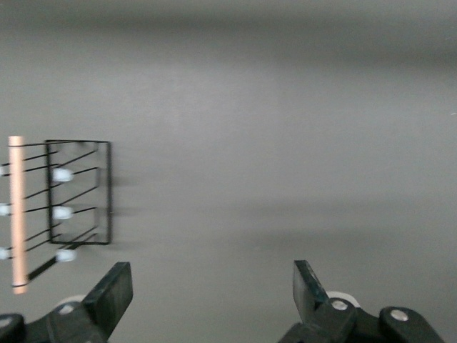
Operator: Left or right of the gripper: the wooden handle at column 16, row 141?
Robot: left
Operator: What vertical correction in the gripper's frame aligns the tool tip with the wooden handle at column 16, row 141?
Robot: 90 millimetres up
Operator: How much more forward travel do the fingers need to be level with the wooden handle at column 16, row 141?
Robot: 253 millimetres
